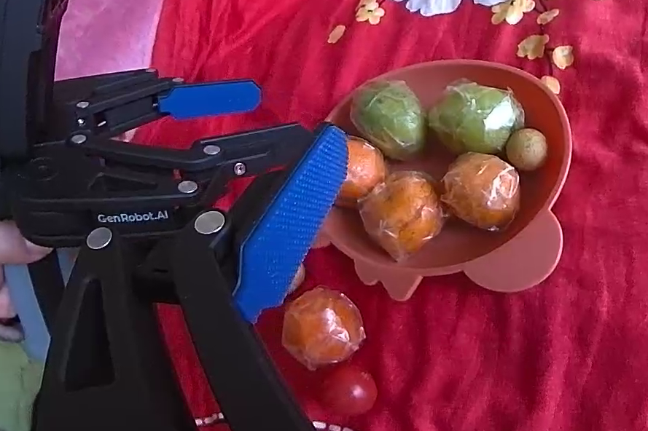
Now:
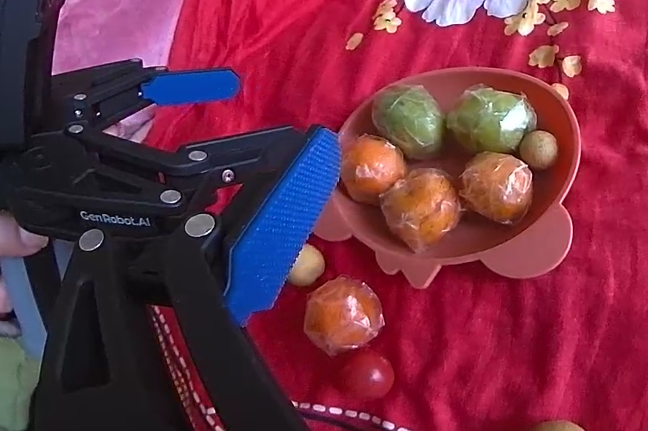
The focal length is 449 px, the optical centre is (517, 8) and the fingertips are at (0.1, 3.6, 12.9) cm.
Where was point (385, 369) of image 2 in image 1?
[367, 384]
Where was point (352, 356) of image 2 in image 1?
[332, 371]
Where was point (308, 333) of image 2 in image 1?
[287, 346]
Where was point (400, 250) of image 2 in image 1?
[380, 258]
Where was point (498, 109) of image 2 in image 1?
[482, 106]
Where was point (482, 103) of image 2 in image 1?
[464, 100]
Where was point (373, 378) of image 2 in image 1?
[354, 394]
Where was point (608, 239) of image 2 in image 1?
[601, 246]
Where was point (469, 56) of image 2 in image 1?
[454, 47]
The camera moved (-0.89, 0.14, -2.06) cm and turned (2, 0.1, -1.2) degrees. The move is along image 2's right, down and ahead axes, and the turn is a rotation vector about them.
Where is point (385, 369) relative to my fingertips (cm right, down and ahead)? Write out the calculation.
Same point in image 1: (367, 384)
Lens distortion: too large to triangulate
Depth by eye ~ 15.5 cm
Right of the camera ~ -6.3 cm
Down from the camera ~ 17.3 cm
Offset = (right, down, depth) - fingertips = (-6.3, 17.3, 15.5) - (0.1, 3.6, 12.9) = (-6.4, 13.7, 2.6) cm
Between the fingers? no
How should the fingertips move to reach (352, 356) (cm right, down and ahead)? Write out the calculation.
Same point in image 1: (332, 371)
Lens distortion: too large to triangulate
Depth by eye ~ 15.9 cm
Right of the camera ~ -8.1 cm
Down from the camera ~ 17.1 cm
Offset = (right, down, depth) - fingertips = (-8.1, 17.1, 15.9) - (0.1, 3.6, 12.9) = (-8.2, 13.5, 3.0) cm
Between the fingers? no
